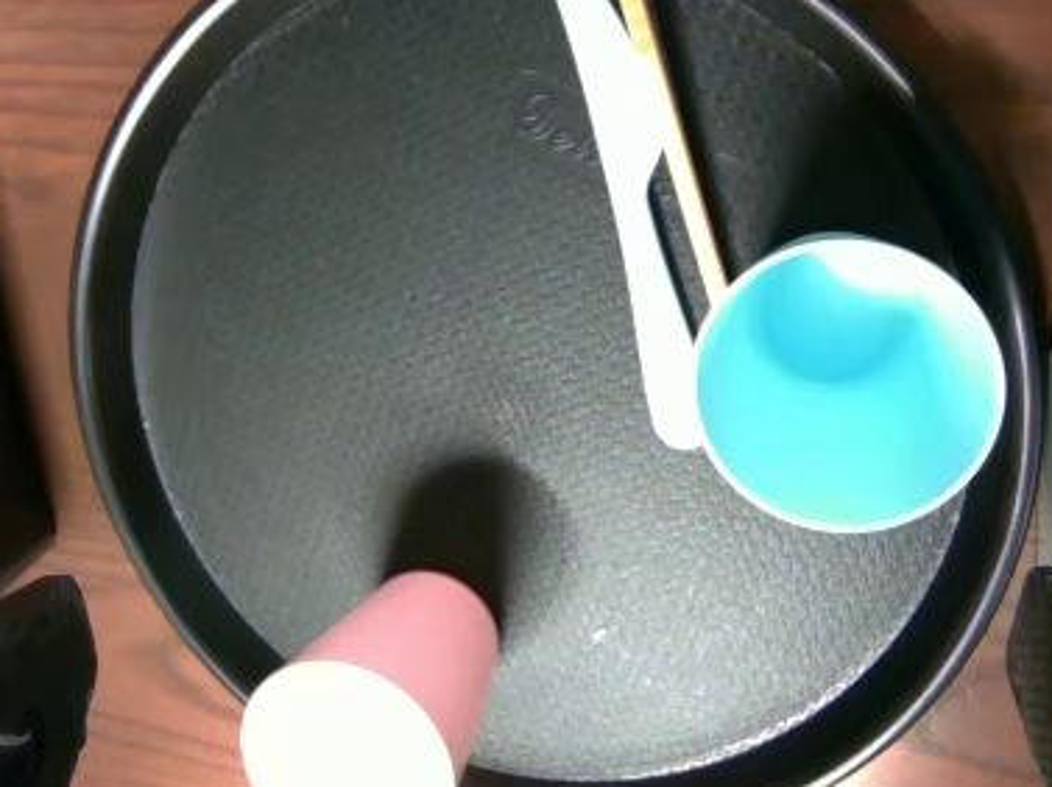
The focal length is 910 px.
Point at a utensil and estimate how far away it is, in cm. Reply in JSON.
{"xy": [609, 68], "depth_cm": 29.9}
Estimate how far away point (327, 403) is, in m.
0.36
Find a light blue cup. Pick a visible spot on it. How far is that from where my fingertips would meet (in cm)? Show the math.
Where the fingertips would meet: pixel (548, 649), depth ~ 9.5 cm
Light blue cup: pixel (852, 361), depth ~ 29.7 cm
Forward = object depth - fingertip depth = 29.7 - 9.5 = 20.2 cm
Right of the fingertips ~ 9.9 cm
Down from the fingertips ~ -2.0 cm
Straight-line distance = sqrt(forward**2 + right**2 + down**2) = sqrt(20.2**2 + 9.9**2 + (-2.0)**2) = 22.6 cm
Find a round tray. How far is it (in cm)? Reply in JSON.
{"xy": [355, 364], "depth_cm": 35.7}
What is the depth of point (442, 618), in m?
0.34
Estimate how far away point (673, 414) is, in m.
0.32
